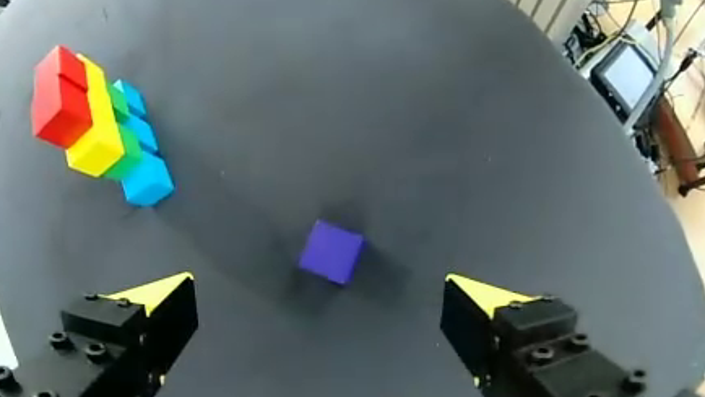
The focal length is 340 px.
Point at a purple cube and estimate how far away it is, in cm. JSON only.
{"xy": [333, 251], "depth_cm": 19.5}
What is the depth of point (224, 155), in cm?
26.0
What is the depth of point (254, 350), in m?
0.213
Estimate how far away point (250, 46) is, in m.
0.285
